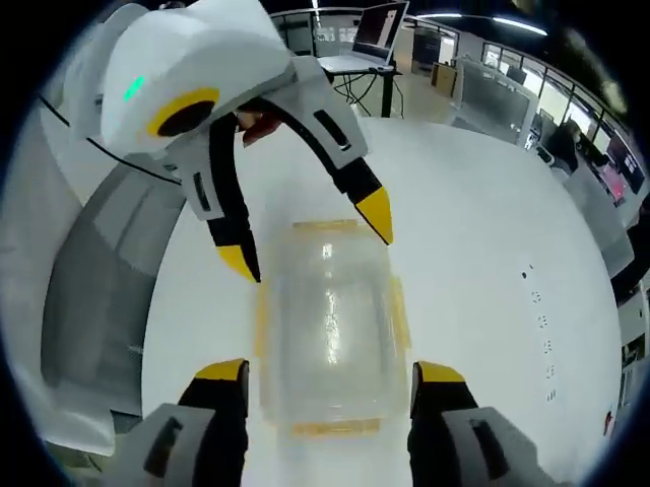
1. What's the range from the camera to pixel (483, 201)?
The camera's distance to pixel (483, 201) comes out to 30.3 centimeters.
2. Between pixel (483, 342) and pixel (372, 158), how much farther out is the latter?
The front-to-back separation from pixel (483, 342) back to pixel (372, 158) is 17.9 centimeters.
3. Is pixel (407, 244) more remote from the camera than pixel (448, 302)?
Yes.
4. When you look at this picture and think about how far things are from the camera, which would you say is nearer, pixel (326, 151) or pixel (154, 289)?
Between pixel (326, 151) and pixel (154, 289), the one that comes first in depth is pixel (326, 151).
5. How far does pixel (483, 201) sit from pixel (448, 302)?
The distance separating pixel (448, 302) and pixel (483, 201) is roughly 22.7 centimeters.
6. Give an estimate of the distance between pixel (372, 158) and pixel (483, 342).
Straight-line distance, pixel (372, 158) to pixel (483, 342): 35.5 centimeters.
